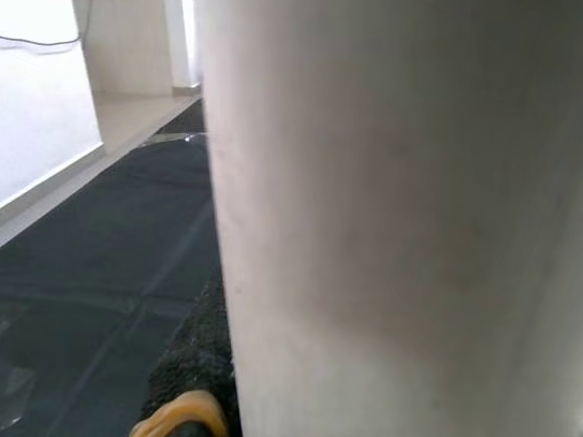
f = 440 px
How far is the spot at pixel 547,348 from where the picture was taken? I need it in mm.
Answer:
Approximately 52 millimeters
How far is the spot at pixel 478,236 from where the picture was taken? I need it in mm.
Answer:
Approximately 46 millimeters
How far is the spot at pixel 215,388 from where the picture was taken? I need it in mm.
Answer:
Approximately 66 millimeters
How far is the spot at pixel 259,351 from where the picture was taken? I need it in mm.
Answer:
Approximately 61 millimeters
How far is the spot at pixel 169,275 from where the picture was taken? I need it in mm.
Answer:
Approximately 370 millimeters
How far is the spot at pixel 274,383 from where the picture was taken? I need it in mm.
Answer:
Approximately 62 millimeters
